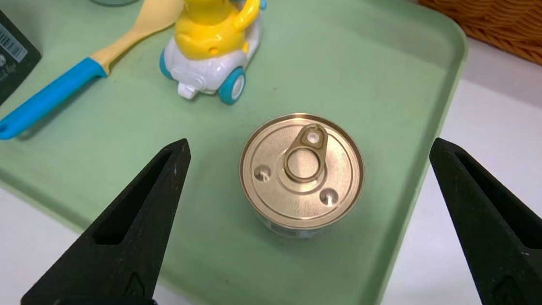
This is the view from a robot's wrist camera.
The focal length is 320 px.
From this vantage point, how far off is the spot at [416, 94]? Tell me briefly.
The spot at [416, 94] appears at a camera distance of 23.0 cm.

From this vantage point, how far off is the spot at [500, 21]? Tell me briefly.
The spot at [500, 21] appears at a camera distance of 22.6 cm.

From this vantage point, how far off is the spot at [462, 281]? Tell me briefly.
The spot at [462, 281] appears at a camera distance of 18.4 cm.

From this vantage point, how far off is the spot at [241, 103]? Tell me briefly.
The spot at [241, 103] appears at a camera distance of 22.7 cm.

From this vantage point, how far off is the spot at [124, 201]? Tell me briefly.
The spot at [124, 201] appears at a camera distance of 9.2 cm.

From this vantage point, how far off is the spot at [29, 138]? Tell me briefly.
The spot at [29, 138] appears at a camera distance of 21.6 cm.

